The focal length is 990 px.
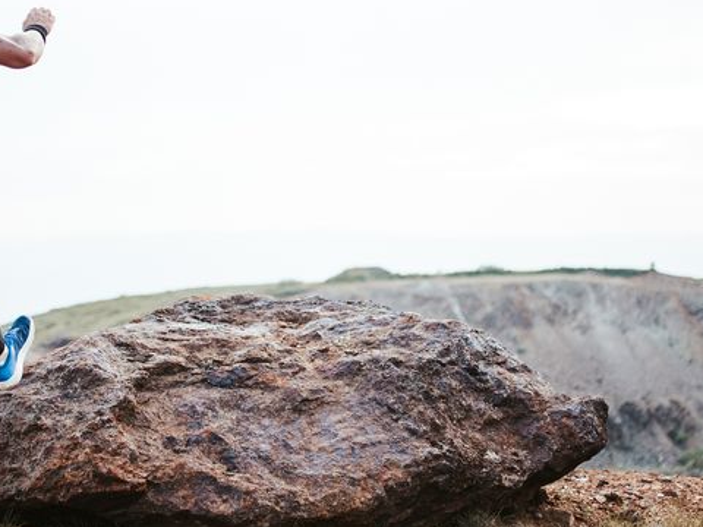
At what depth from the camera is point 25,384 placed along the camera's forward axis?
6.71 meters

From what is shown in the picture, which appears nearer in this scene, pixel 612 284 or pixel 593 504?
pixel 593 504

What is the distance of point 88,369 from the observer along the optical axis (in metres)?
6.74

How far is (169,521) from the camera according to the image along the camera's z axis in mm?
6295

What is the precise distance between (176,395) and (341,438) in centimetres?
122

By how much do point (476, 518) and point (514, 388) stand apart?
1029mm

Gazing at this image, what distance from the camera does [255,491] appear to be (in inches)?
250

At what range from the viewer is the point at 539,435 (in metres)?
7.43

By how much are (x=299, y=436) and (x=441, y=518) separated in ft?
3.87

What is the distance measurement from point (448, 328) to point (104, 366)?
8.96 ft

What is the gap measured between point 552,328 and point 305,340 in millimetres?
22279

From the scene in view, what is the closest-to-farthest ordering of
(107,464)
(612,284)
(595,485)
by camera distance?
(107,464)
(595,485)
(612,284)

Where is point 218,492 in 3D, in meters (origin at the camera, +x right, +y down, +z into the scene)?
(-0.84, 1.45, 6.31)

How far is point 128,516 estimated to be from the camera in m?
6.32

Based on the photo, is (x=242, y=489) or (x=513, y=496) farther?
(x=513, y=496)

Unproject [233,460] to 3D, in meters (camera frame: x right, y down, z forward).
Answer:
(-0.78, 1.30, 6.57)

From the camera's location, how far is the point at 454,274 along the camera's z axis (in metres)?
31.8

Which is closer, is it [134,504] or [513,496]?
[134,504]

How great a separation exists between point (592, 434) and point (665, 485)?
67.1 inches

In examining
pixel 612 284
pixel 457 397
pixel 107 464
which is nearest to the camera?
pixel 107 464

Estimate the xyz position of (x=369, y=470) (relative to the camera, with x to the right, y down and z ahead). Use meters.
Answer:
(0.12, 1.38, 6.67)

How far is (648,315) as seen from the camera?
2942 cm

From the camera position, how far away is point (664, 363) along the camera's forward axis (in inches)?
1097
